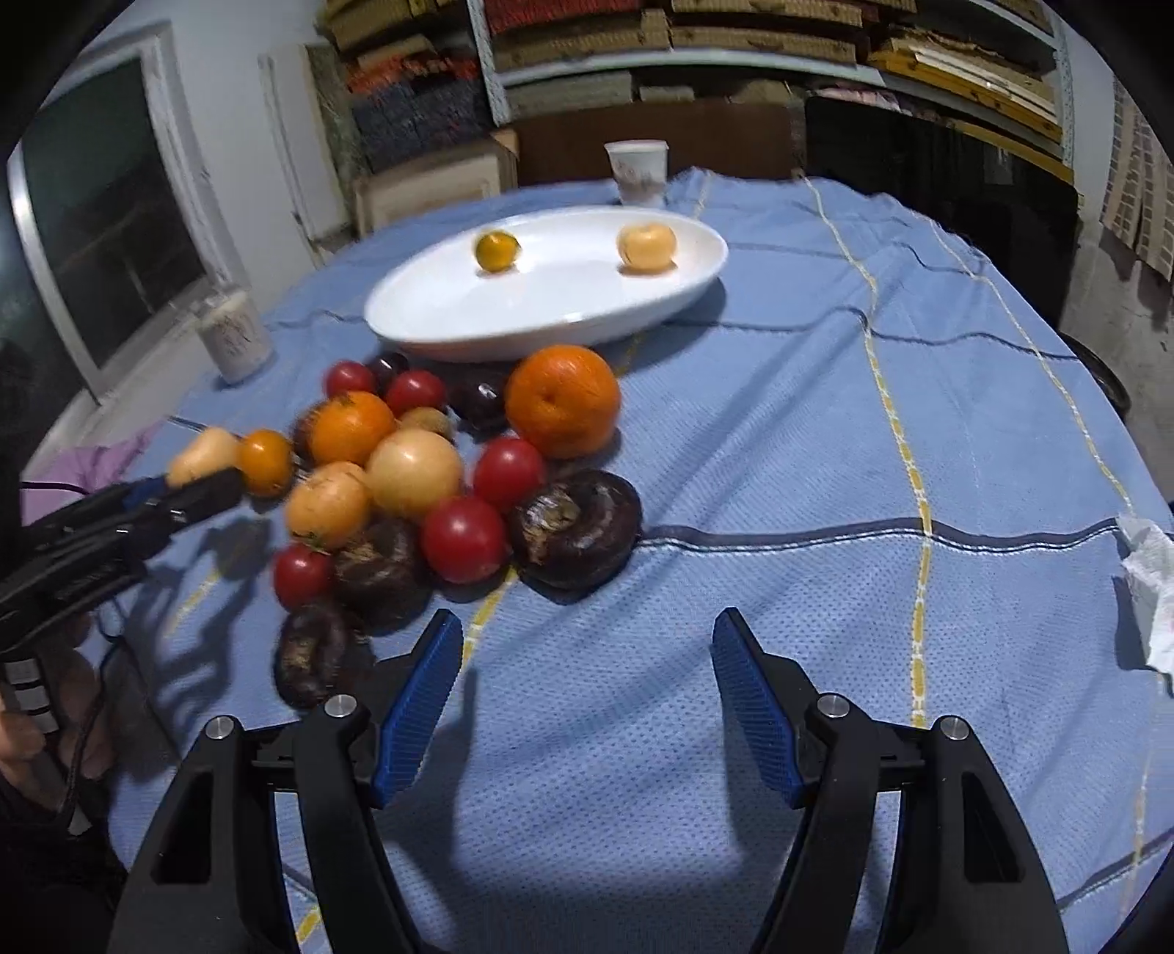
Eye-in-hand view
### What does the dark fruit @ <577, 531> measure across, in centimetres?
roughly 4.6 cm

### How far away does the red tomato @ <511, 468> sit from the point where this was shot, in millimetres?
Estimated at 165 mm.

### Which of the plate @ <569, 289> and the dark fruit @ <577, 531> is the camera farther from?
It's the plate.

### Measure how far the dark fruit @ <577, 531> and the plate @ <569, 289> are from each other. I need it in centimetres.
The distance is about 22.4 cm.

